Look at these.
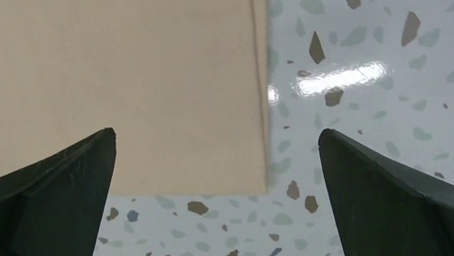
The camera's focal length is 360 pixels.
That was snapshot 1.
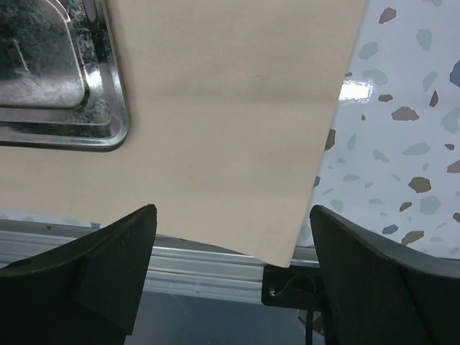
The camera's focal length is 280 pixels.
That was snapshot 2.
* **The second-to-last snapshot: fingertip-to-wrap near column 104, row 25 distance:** 20 centimetres
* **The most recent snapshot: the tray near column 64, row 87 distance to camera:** 24 centimetres
